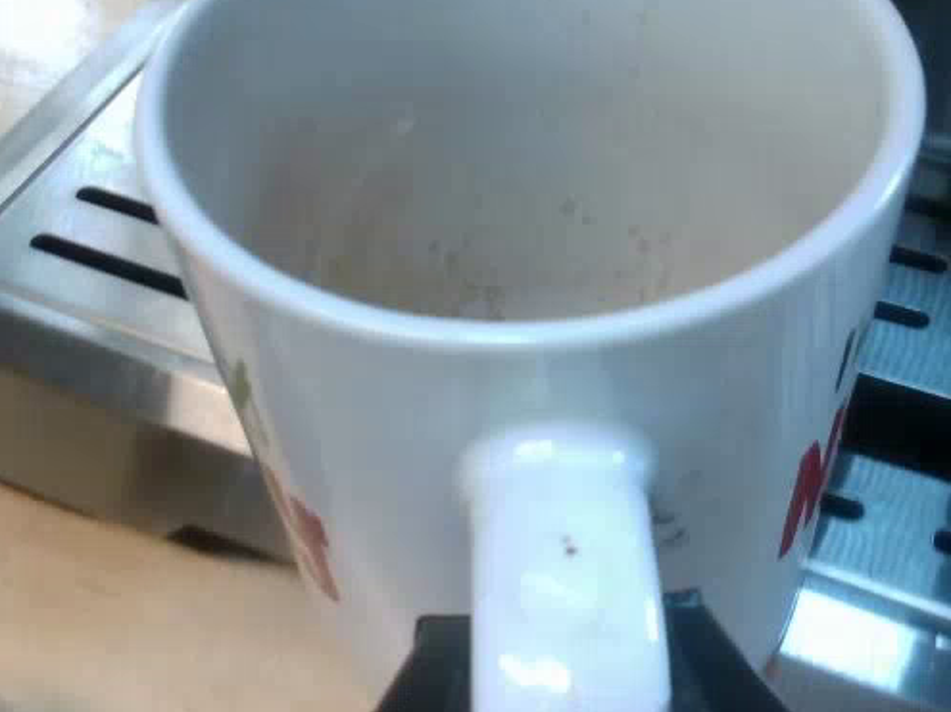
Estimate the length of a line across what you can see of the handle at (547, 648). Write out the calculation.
Real span ≈ 1.6 cm
Opposite edges: (472, 652), (664, 644)
Span in pixels = √((664 − 472)² + (652 − 644)²) = 192 px
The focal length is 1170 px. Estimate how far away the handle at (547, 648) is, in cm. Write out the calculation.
Depth = focal length × real span ÷ span in pixels = 1170 × 1.6 ÷ 192 = 9.8 cm
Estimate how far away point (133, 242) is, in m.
0.245
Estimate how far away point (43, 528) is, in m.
0.270
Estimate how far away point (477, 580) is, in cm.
10.3
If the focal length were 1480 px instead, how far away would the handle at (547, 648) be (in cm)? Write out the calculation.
Depth = focal length × real span ÷ span in pixels = 1480 × 1.6 ÷ 192 = 12.3 cm
